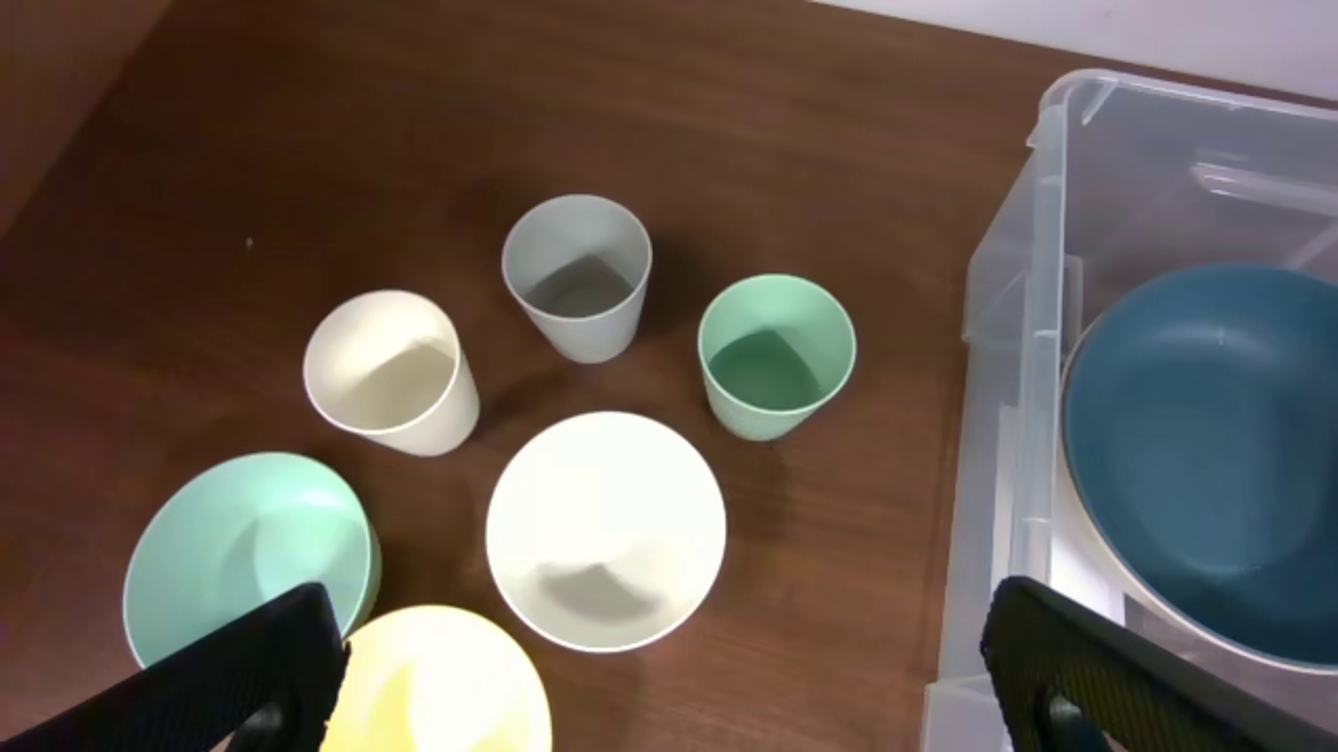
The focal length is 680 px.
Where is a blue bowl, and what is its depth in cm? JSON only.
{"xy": [1213, 441], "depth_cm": 39.7}
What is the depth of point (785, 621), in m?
0.370
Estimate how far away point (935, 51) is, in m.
0.524
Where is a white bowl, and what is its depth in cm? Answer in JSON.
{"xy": [609, 529], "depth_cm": 38.5}
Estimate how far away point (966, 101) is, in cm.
50.6
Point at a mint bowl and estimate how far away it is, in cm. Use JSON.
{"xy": [247, 565], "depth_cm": 37.6}
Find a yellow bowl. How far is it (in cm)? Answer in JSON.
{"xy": [442, 679], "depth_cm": 35.4}
